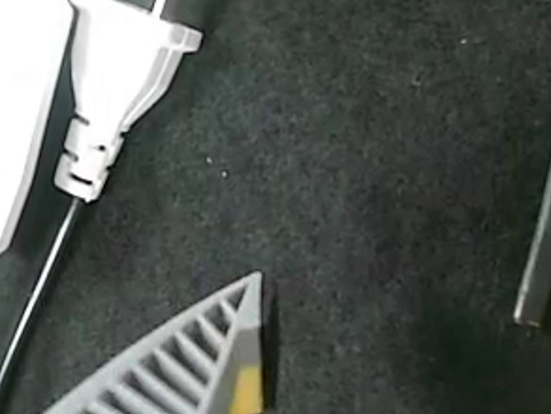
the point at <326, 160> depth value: 155 mm
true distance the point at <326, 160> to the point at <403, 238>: 20 mm
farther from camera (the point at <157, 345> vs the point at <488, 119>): the point at <488, 119>
